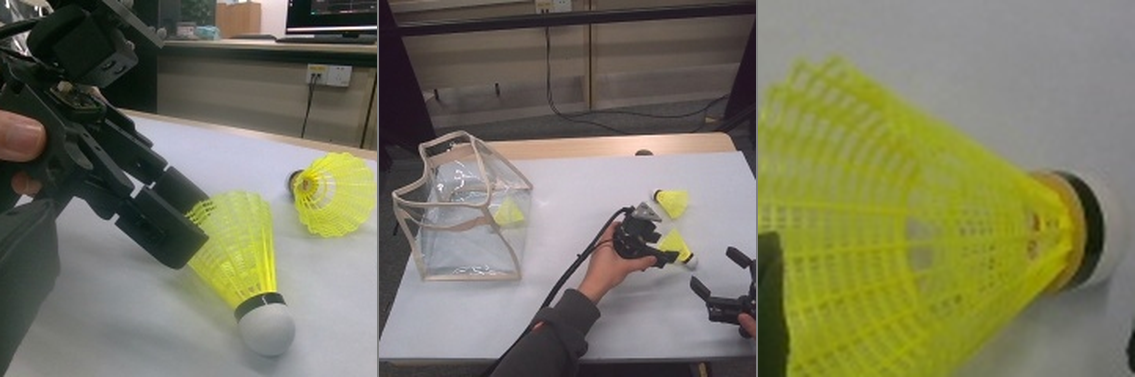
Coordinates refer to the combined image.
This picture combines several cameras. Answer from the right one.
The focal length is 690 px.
| distance between pixel (1034, 100) and pixel (930, 23) (cm) | 4 |
| pixel (930, 23) depth (from camera) (cm) | 21 |
| depth to pixel (1000, 84) (cm) | 20 |
